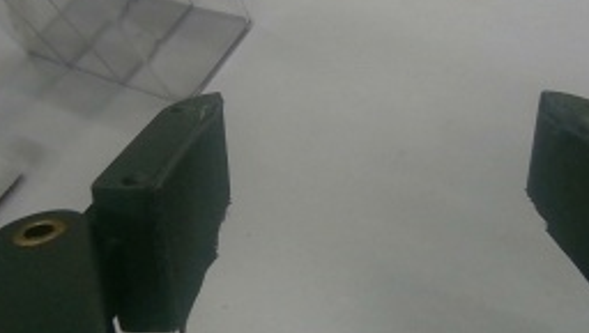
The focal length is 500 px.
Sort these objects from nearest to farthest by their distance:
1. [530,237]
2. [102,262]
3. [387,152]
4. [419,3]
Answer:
[102,262] < [530,237] < [387,152] < [419,3]

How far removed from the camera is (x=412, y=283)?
16.0 cm

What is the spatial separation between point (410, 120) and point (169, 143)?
0.129m

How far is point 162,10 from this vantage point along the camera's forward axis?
0.205 meters

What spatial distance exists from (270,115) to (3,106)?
14.8 centimetres

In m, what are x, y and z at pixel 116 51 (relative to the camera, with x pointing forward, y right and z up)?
(0.219, -0.075, 0.049)

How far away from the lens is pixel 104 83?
257mm

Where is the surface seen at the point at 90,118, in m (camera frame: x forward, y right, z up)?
(0.246, -0.096, 0.023)

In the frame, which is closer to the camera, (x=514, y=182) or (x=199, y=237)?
(x=199, y=237)

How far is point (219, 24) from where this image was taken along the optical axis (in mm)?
236

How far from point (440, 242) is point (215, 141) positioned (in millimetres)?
99

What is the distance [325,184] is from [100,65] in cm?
13.0

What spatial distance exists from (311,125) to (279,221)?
0.145 feet

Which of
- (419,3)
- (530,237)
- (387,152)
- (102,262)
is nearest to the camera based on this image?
(102,262)

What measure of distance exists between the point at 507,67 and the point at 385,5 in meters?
0.069

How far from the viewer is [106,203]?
0.074 metres

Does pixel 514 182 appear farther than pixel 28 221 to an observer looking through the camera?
Yes

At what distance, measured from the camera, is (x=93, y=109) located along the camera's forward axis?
24.9 centimetres

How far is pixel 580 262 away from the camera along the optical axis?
0.266 feet

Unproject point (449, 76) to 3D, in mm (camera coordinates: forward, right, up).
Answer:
(200, 64, 37)

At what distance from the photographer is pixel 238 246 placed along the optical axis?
186 millimetres

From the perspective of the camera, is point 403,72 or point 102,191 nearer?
point 102,191

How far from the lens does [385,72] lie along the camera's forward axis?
0.211 metres
